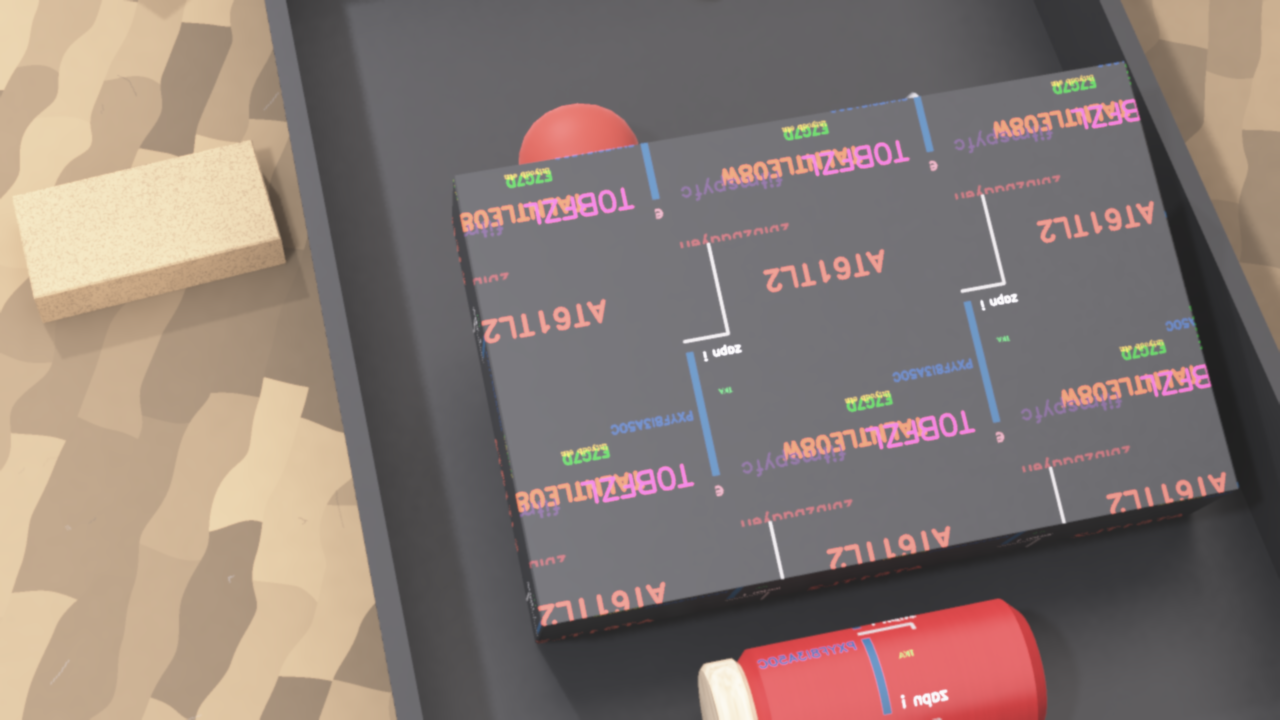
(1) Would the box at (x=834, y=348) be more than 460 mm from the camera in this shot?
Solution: Yes.
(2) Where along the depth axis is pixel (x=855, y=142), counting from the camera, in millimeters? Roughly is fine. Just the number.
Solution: 1002
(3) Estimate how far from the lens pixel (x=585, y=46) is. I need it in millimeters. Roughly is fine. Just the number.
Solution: 1189
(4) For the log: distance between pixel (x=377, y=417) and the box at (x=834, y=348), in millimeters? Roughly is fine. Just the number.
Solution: 222
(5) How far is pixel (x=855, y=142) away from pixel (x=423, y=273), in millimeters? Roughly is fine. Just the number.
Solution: 230
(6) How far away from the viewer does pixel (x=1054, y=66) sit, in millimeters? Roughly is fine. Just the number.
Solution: 1186
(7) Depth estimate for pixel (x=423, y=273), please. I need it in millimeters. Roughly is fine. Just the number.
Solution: 1110
